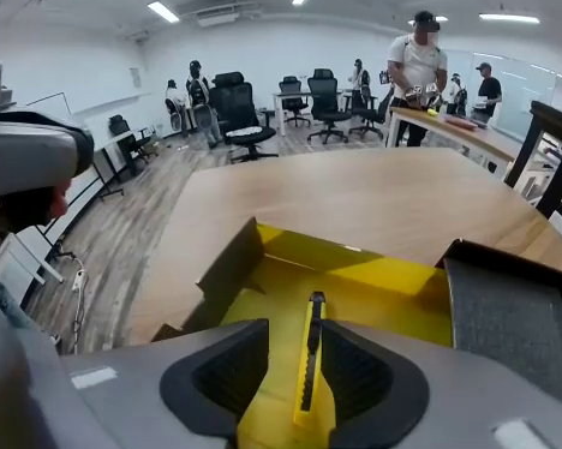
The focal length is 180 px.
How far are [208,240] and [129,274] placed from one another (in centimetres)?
148.0

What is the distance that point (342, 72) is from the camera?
12.948 feet

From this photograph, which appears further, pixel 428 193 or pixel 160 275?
pixel 428 193

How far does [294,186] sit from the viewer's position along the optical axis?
0.309m

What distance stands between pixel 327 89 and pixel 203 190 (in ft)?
10.062

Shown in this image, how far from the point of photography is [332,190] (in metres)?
0.290

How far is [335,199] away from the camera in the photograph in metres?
0.269

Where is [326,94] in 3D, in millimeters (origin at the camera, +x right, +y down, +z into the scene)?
(672, -2042, 2437)

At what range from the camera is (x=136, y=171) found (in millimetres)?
2874

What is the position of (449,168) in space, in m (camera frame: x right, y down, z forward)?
(0.415, -0.143, 0.336)

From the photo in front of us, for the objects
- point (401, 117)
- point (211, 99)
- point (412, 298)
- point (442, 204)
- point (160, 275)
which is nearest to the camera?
point (412, 298)

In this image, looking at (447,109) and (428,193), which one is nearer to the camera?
(428,193)

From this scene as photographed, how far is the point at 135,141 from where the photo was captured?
10.341 ft

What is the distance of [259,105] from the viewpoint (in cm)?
442.0

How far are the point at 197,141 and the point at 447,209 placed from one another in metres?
4.555

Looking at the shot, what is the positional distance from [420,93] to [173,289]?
6.302ft

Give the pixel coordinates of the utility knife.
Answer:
[311, 355]

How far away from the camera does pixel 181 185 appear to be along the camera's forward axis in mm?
2137
